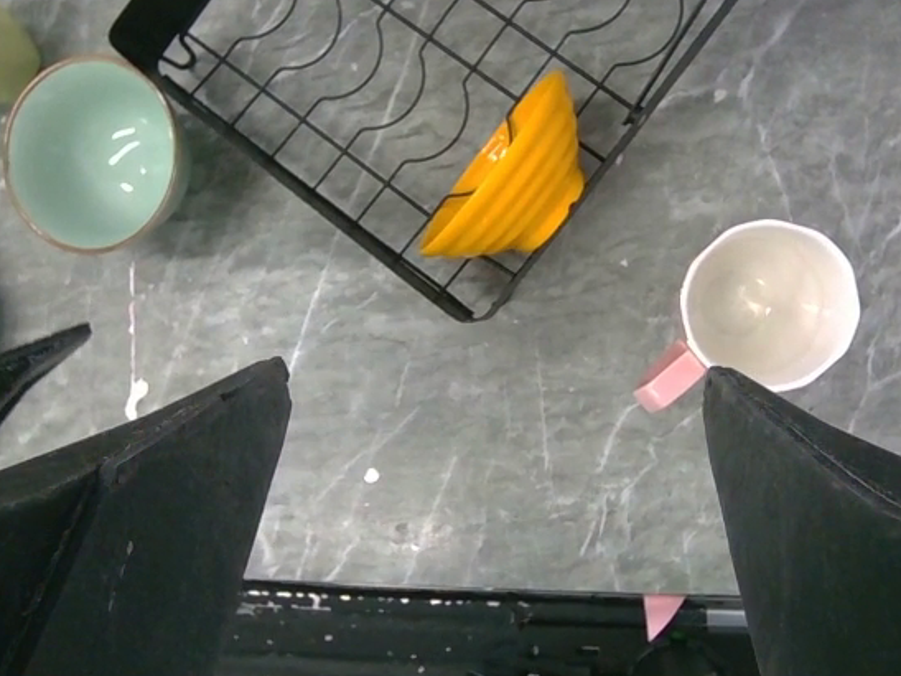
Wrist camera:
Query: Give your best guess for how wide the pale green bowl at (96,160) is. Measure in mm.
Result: 107mm
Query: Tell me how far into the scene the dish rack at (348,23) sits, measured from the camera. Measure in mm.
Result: 483mm
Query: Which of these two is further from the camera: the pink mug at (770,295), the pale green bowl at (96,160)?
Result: the pale green bowl
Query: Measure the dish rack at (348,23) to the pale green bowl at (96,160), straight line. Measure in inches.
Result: 7.5in
